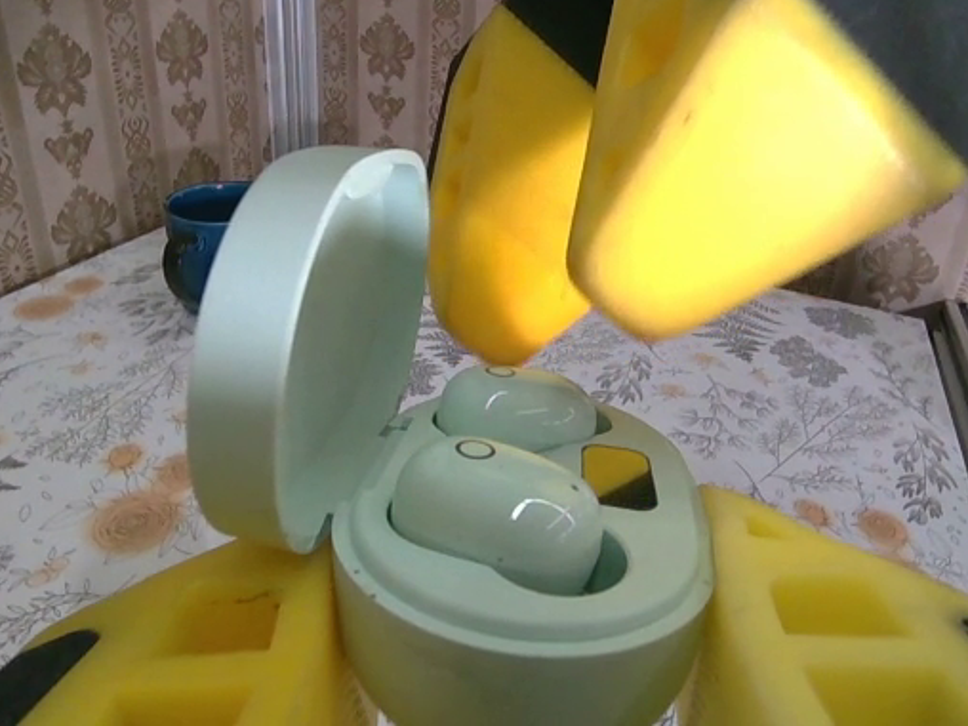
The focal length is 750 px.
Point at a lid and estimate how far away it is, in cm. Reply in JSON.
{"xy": [343, 269], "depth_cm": 8.3}
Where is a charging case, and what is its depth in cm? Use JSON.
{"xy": [302, 444], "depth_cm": 7.2}
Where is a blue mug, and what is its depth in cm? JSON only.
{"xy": [208, 206], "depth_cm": 59.6}
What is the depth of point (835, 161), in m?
0.07
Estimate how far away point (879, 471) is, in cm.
46.9
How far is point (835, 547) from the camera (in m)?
0.07
